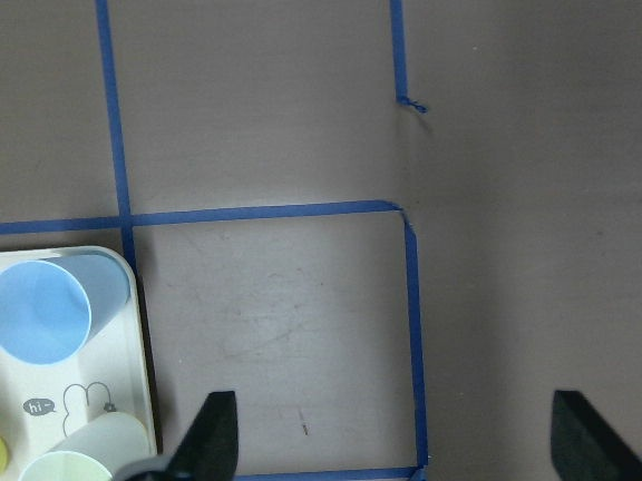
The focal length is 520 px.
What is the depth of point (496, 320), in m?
0.44
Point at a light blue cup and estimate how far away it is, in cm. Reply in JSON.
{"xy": [58, 302], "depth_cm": 42.7}
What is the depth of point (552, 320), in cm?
44.3
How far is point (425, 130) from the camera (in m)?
0.43
